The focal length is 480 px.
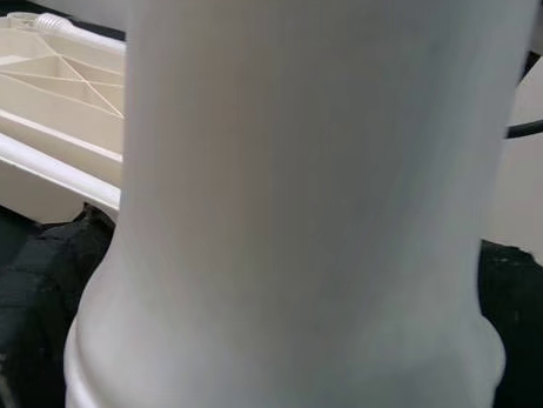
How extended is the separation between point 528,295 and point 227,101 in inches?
2.09

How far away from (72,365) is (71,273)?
0.045 feet

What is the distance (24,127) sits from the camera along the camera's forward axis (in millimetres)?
331

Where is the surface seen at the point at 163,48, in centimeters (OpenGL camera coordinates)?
(-1.3, 1.9, -5.6)

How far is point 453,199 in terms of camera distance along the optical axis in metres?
0.062

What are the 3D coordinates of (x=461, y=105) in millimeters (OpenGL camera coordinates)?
(22, 11, -56)

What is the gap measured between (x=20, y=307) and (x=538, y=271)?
0.248ft

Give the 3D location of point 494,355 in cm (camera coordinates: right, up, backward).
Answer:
(3.1, -2.1, -7.0)

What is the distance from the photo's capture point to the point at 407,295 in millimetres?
63

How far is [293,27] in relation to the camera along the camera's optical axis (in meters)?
0.049

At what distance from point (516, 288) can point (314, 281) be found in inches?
1.38

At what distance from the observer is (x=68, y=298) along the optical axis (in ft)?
0.227

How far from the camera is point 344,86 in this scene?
0.051 meters

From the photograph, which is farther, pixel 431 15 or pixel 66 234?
pixel 66 234

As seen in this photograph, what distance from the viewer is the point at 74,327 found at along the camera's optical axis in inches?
2.72

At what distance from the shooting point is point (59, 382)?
6.6 centimetres

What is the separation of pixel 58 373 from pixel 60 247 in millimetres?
19

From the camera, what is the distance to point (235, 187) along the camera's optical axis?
56 millimetres

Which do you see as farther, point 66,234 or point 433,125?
point 66,234

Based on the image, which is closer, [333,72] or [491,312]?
[333,72]

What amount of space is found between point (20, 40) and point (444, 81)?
2.123 feet
